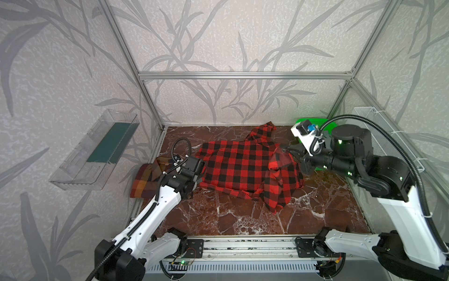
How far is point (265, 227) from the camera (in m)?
0.820
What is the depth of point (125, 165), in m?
0.900
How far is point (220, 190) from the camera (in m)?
0.852
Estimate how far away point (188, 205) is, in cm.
88.6
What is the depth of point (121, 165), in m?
0.866
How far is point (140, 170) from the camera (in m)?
0.980
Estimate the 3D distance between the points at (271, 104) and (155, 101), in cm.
76.3
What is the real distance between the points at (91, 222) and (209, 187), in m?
0.484
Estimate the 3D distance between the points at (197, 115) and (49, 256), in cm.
92.9
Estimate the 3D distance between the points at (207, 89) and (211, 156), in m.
0.414
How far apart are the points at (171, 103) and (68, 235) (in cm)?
80.6
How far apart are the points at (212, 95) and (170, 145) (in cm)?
43.3
